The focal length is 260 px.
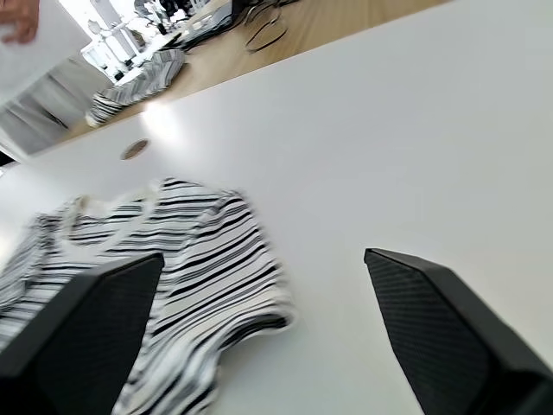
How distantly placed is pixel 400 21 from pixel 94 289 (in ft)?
1.165

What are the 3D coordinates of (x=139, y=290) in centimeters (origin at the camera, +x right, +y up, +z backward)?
(-4.3, -2.0, -8.4)

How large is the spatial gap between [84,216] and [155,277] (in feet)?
0.796

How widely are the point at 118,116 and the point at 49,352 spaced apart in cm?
58.3

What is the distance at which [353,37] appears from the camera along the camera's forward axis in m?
0.290

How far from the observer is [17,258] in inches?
11.34

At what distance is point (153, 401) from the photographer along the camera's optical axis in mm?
117

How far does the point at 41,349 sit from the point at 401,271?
8.6cm

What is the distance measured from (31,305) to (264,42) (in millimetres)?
473

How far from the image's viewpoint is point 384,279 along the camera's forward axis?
8.8 cm

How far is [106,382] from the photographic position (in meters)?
0.066

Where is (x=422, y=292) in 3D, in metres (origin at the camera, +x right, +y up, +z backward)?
(0.038, -0.017, -0.067)

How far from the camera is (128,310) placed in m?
0.077

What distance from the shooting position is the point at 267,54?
1.317 ft

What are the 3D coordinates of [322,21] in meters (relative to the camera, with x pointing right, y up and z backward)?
(0.071, 0.301, -0.383)

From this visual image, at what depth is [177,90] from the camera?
0.495 m

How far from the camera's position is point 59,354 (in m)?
0.053
